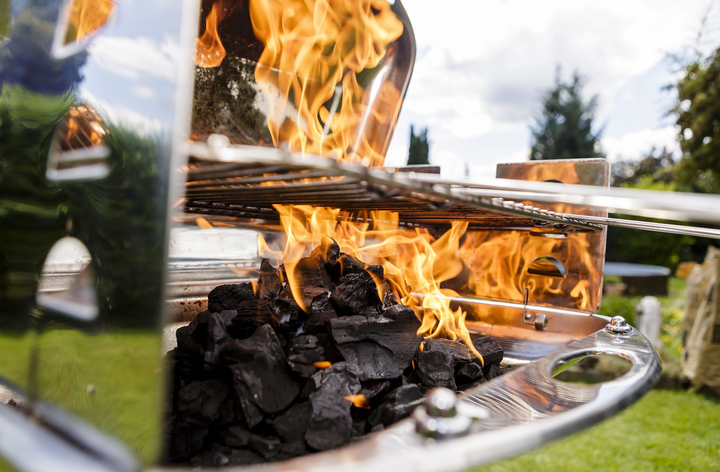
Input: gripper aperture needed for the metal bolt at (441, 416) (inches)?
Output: 1.2 in.
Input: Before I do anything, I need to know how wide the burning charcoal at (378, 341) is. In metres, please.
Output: 0.082 m.
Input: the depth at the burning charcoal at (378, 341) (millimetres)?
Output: 513 mm.
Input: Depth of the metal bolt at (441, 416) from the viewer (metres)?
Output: 0.313 m.
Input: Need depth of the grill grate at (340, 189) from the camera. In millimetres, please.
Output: 415 mm.
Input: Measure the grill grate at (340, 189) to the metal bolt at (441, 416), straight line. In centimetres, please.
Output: 18.5 cm.
